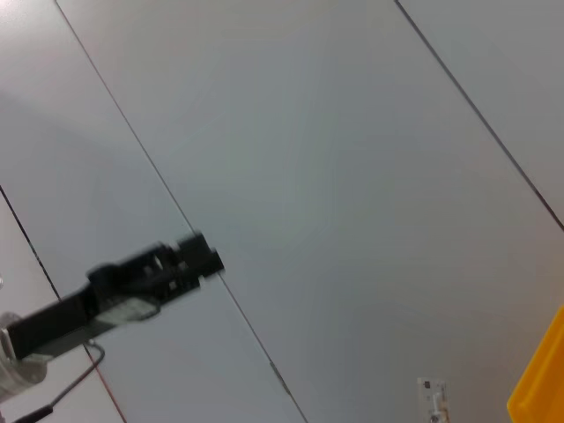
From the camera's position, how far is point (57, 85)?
855mm

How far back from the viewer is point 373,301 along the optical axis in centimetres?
60.6

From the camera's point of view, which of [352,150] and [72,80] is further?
[72,80]

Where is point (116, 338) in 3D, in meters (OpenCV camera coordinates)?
(-0.293, 0.216, 0.918)

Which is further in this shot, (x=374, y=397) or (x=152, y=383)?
(x=152, y=383)

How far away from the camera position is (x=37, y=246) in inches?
39.50

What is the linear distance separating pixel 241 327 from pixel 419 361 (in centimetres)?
25.3

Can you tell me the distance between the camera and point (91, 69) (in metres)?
0.797

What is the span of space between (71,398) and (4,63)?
58.9 centimetres

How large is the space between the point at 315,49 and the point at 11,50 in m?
0.602

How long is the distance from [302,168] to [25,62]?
22.25 inches

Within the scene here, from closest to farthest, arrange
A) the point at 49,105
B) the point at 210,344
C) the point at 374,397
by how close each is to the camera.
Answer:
the point at 374,397 → the point at 210,344 → the point at 49,105

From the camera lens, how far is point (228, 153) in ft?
2.231

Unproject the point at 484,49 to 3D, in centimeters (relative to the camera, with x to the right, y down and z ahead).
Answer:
(17.9, -14.9, 49.2)

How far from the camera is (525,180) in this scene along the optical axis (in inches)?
19.56

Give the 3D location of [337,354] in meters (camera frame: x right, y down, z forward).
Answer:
(0.061, 0.173, 0.650)

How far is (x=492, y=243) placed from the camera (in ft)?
1.707

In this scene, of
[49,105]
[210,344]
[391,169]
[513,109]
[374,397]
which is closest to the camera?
[513,109]

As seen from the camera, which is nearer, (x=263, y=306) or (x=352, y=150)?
(x=352, y=150)

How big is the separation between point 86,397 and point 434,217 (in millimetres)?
711

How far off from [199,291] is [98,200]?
0.240 m

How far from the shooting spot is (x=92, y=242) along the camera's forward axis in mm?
897

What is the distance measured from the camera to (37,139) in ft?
3.033
